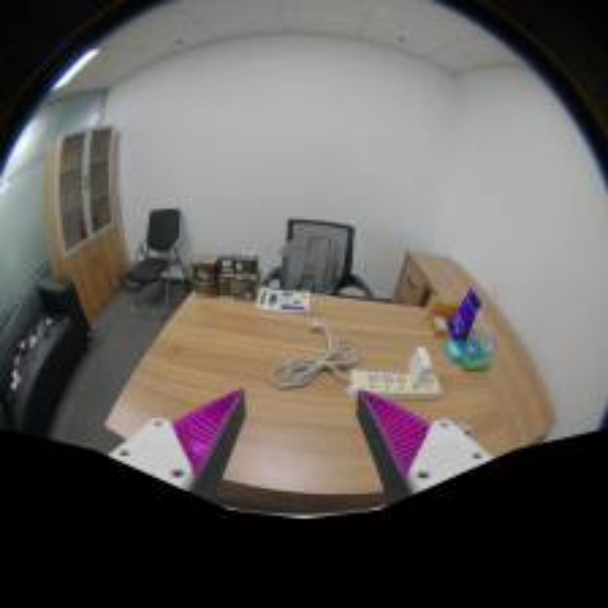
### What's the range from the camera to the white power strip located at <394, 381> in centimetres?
57.9

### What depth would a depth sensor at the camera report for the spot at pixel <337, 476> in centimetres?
39.0

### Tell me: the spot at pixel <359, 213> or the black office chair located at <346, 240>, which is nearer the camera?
black office chair located at <346, 240>

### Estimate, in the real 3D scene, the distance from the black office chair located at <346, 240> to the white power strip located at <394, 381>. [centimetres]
100.4

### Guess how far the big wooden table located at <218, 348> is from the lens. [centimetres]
66.2

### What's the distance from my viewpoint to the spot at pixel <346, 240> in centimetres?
139.1

